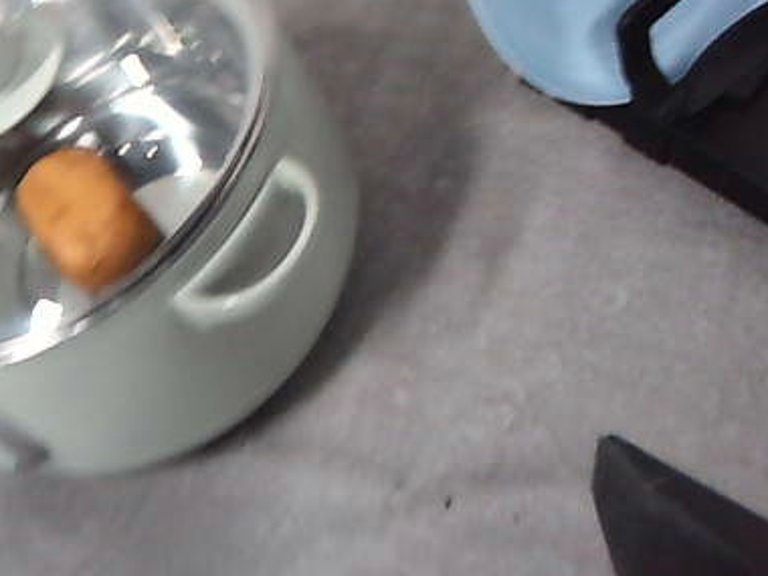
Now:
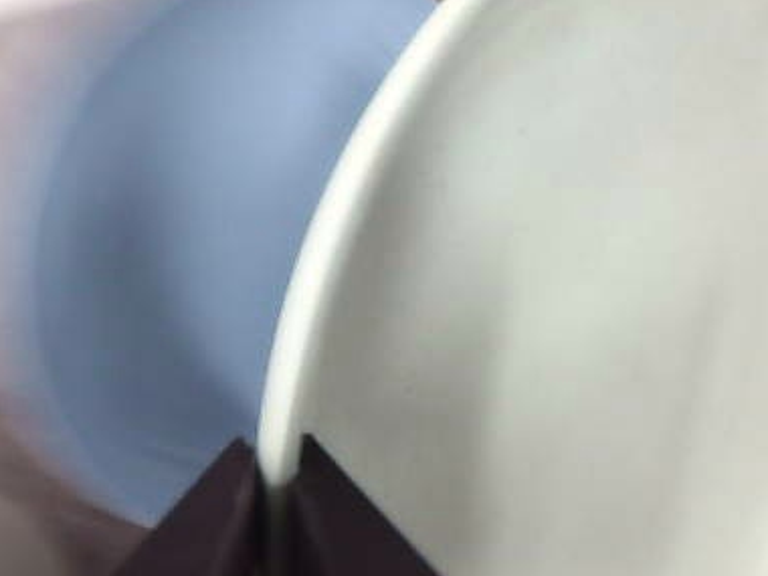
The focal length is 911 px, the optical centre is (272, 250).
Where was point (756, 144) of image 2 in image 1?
out of view
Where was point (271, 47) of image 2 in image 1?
out of view
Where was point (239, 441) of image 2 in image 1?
on the gripper
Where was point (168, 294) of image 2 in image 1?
out of view
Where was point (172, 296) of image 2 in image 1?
out of view
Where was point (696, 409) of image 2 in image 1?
out of view
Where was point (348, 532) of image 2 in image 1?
on the gripper
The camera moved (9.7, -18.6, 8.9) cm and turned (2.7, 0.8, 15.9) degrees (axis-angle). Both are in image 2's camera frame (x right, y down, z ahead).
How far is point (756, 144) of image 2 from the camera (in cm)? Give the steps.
Match in image 1: out of view, so can't triangulate
Depth by eye ~ 17.5 cm
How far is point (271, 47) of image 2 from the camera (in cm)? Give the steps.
Match in image 1: out of view, so can't triangulate
Depth by eye ~ 30.9 cm
